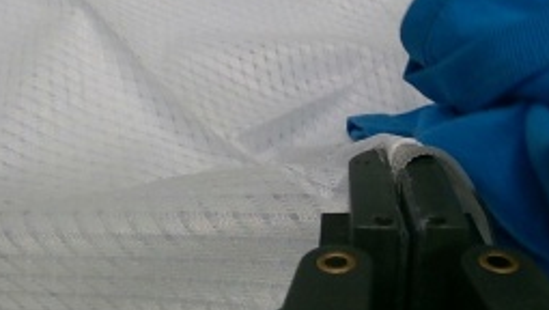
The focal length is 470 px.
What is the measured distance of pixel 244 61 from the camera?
0.768ft

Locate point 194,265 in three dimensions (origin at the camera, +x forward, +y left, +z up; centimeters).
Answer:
(17.3, 2.8, -4.0)

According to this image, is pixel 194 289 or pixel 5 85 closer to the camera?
pixel 194 289

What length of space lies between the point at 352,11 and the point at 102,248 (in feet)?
0.58

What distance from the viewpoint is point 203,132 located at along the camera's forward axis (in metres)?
0.21

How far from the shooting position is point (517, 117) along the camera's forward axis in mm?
86

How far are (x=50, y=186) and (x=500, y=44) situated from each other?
0.558ft

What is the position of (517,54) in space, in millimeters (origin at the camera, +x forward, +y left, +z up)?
(86, -47, 20)

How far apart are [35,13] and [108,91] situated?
6.8 cm

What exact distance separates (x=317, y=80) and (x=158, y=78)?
74 millimetres

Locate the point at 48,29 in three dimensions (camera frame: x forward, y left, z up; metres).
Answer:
(0.245, 0.108, 0.061)

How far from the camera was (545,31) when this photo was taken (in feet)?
0.28

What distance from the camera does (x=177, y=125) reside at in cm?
21.0

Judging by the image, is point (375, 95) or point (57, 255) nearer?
point (57, 255)

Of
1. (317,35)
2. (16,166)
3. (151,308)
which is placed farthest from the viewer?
(317,35)

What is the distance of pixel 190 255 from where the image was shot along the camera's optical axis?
174 millimetres

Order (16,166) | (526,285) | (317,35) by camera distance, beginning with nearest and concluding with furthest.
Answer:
(526,285) < (16,166) < (317,35)

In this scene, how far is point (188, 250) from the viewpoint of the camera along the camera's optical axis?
174 mm

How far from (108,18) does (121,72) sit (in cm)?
4.0

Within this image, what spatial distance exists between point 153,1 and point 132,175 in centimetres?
11.1

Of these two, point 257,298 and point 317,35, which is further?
point 317,35

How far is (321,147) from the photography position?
0.668 feet

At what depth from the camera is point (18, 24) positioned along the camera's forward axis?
0.25m
